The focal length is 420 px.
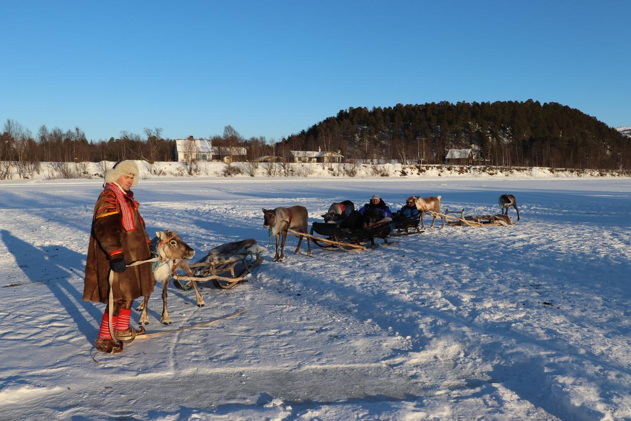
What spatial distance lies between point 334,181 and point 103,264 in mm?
35974

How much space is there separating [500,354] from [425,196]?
73.5 feet

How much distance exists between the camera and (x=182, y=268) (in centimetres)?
569

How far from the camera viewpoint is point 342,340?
4719 millimetres

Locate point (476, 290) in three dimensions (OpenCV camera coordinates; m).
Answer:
(2.40, 1.20, 6.26)

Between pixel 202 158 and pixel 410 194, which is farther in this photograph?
pixel 202 158

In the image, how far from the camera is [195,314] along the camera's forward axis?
560 cm

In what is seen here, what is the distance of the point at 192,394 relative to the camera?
3.51 m

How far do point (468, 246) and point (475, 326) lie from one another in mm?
4990

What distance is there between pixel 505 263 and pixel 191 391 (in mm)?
6330

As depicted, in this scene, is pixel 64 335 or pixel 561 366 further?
pixel 64 335

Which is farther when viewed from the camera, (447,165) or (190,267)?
(447,165)

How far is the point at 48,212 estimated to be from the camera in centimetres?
1616

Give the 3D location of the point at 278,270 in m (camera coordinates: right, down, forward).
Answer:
(-0.70, 1.12, 7.89)

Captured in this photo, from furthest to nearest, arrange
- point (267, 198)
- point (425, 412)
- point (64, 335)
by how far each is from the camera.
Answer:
point (267, 198)
point (64, 335)
point (425, 412)

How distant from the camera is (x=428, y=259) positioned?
8445 millimetres

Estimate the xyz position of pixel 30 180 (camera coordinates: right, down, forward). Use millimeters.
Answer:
(-26417, -2790, 38906)

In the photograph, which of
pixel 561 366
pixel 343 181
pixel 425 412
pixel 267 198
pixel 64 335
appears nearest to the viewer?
pixel 425 412

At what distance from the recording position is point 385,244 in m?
10.2

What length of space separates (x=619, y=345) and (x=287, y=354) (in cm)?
342

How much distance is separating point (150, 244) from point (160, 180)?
36716 millimetres

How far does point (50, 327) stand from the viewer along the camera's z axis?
491 cm

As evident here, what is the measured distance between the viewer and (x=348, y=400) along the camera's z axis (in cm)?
348
